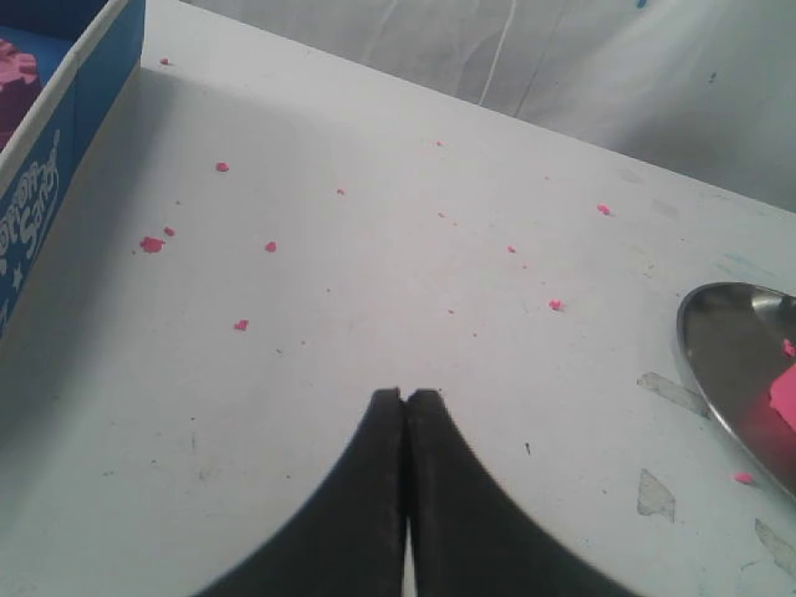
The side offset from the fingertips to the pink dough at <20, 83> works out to 23.9 cm to the left.
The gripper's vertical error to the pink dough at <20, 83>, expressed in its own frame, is 4.6 cm up.
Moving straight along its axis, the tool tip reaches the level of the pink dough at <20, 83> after 30.6 cm.
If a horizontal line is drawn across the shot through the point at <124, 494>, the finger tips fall above it.
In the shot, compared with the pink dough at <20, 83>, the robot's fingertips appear lower.
